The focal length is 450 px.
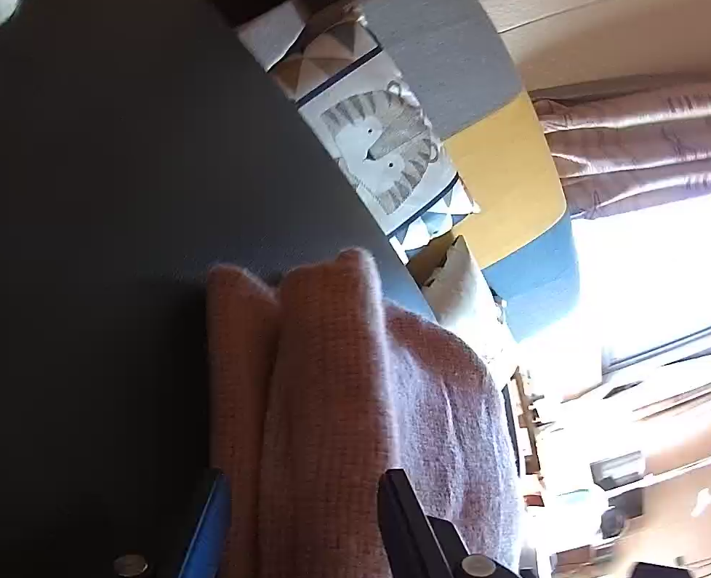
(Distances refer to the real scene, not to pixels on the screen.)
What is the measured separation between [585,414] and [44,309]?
2.16 meters

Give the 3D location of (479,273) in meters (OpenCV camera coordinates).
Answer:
(0.299, -0.044, 1.049)

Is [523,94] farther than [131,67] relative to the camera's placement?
Yes

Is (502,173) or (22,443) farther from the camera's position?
(502,173)

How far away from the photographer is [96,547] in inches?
3.35

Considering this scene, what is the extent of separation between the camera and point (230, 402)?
5.32 inches

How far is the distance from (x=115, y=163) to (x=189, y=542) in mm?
142

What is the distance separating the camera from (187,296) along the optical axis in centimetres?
16.3

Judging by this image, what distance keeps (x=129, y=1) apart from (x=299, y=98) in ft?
1.71

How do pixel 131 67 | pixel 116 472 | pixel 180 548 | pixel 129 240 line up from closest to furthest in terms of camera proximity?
pixel 180 548 < pixel 116 472 < pixel 129 240 < pixel 131 67

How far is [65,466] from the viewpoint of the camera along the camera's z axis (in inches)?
3.49

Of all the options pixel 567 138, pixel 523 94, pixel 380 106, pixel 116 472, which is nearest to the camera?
pixel 116 472

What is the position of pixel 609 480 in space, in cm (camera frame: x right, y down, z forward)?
(167.4, 113.7, 233.0)

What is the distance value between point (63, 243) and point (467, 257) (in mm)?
983

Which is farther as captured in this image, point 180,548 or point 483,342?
point 483,342

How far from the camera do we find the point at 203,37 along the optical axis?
27.8 centimetres

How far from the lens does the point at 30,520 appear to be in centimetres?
7.3

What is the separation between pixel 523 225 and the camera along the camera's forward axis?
1.08m

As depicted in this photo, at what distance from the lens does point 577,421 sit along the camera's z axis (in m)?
1.81

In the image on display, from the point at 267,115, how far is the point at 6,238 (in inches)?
9.94

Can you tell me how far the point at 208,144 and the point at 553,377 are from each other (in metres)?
1.87

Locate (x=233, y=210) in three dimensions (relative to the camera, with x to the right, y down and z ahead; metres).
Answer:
(-0.061, -0.041, 0.218)

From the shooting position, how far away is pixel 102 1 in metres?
0.18
